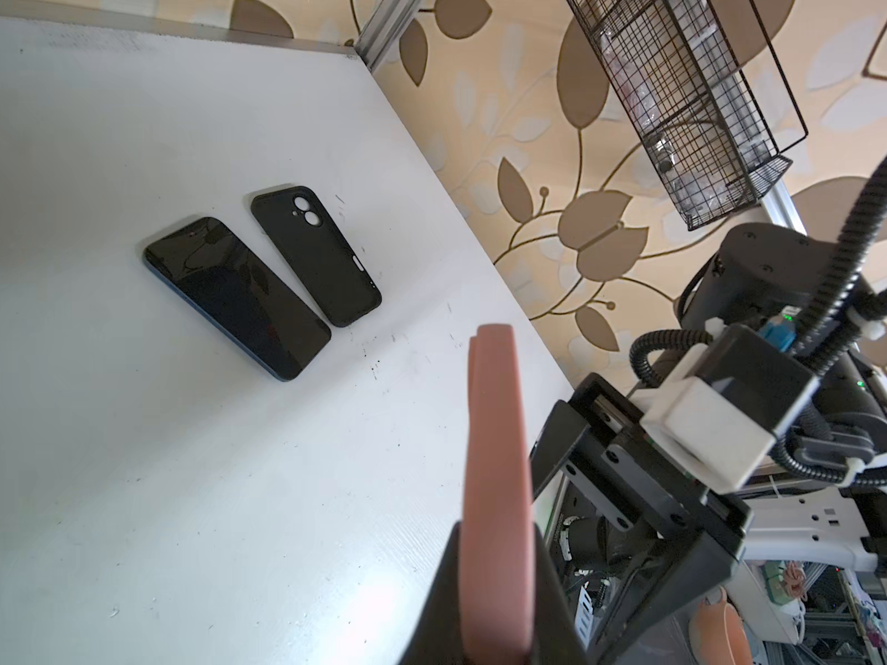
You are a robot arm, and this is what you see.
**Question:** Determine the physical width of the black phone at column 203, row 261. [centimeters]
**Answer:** 6.9 centimeters

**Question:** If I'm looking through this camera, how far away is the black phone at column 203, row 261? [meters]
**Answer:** 0.323 meters

